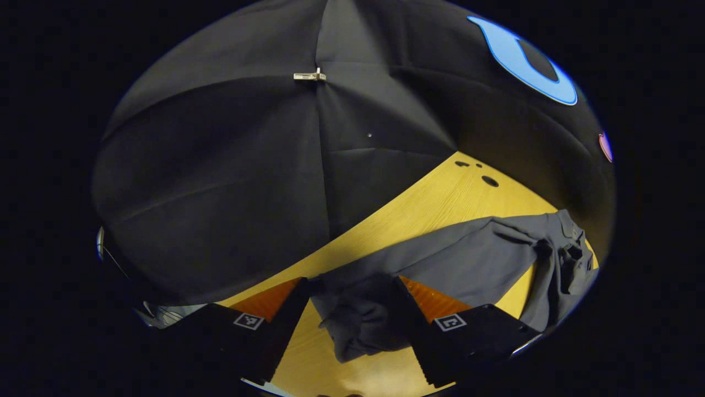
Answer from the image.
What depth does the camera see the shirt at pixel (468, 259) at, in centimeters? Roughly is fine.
17 centimeters, roughly.

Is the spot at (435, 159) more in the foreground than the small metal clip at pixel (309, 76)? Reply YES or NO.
NO

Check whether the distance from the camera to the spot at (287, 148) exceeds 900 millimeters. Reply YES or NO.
NO

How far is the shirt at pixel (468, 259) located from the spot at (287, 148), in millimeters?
Roughly 510 millimeters.

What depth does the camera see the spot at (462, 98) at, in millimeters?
I'd estimate 344 millimeters.

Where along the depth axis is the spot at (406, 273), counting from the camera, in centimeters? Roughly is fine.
Looks like 16 centimeters.

